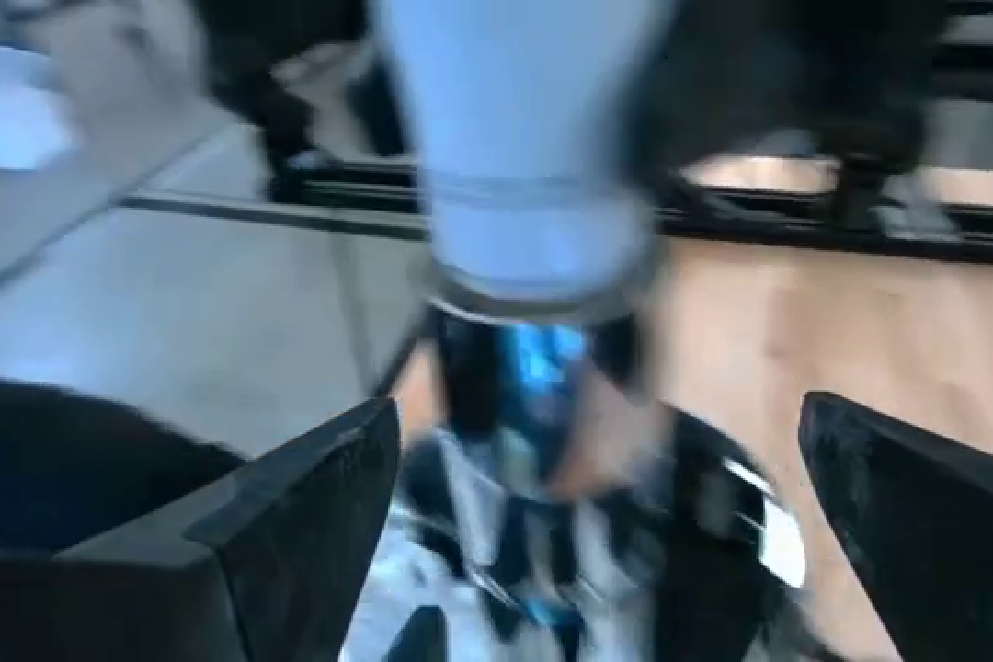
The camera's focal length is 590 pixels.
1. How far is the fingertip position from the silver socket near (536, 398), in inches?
0.9
